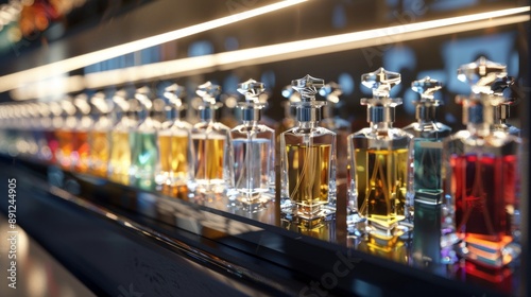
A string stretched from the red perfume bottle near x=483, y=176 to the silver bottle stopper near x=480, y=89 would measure 6 cm.
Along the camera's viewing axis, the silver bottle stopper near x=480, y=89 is 49 cm out.
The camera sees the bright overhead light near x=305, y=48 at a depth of 84 cm.
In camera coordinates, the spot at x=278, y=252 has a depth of 58 cm.
